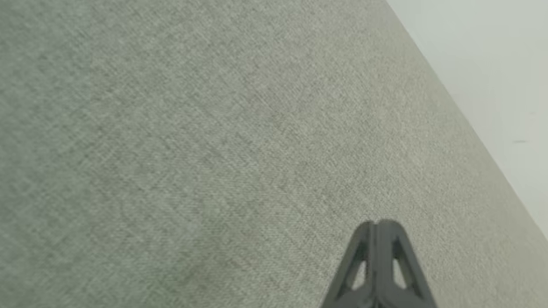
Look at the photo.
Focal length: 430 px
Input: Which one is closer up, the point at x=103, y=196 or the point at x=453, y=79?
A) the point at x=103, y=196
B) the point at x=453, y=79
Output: A
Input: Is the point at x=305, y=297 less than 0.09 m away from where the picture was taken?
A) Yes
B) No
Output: B
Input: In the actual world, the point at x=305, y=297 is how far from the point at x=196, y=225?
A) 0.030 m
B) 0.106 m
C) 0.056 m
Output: C
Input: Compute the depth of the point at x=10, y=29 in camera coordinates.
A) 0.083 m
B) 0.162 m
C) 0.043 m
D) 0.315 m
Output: B
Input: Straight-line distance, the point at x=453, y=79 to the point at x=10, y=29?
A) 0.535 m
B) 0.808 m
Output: A
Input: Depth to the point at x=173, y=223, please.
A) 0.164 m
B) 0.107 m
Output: A
